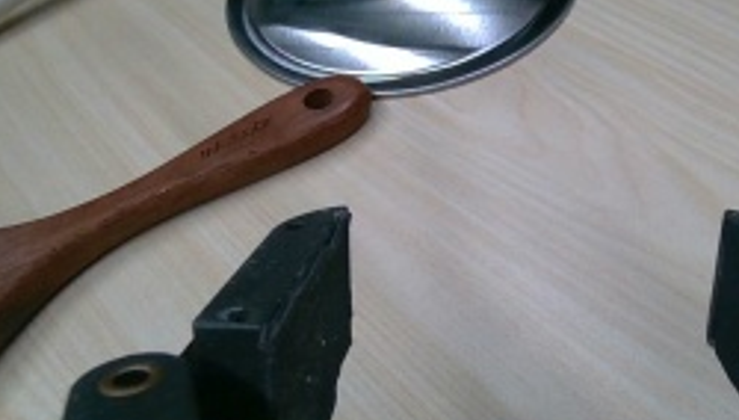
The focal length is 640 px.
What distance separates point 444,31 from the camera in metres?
0.24

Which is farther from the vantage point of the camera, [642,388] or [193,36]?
[193,36]

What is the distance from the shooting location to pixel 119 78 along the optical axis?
0.27 metres

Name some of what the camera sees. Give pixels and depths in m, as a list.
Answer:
- spoon handle (211, 152): 0.211 m

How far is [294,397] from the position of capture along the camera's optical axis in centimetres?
7.1

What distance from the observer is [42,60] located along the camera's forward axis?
28.1 cm

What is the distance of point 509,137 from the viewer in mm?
209

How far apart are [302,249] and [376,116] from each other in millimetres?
150

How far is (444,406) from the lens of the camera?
0.527ft

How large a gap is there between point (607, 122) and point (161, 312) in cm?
15.0

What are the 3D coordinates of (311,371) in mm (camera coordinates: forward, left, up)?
(76, 6, -19)

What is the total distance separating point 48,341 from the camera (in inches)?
7.74

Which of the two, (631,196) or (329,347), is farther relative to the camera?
(631,196)

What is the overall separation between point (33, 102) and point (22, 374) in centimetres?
11.8

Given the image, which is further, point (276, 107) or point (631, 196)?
point (276, 107)

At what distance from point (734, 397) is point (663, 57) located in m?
0.13

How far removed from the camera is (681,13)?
23.0 cm

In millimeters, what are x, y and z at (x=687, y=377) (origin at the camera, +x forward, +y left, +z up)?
(151, -80, -42)
